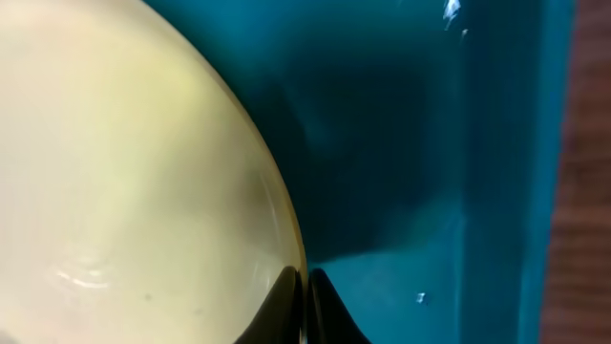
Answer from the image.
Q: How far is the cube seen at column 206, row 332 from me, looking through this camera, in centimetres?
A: not in this picture
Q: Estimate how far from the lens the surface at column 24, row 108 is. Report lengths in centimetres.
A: 10.4
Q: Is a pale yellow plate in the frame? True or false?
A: true
